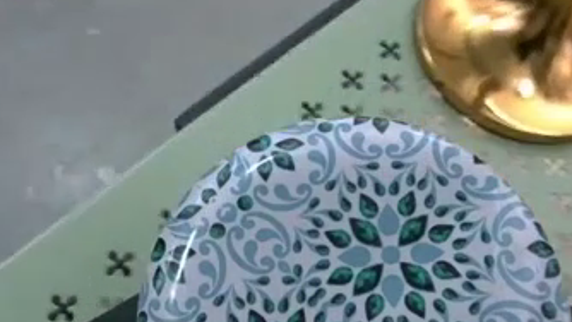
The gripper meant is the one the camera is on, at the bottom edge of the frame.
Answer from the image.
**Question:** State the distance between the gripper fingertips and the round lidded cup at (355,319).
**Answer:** approx. 3.3cm

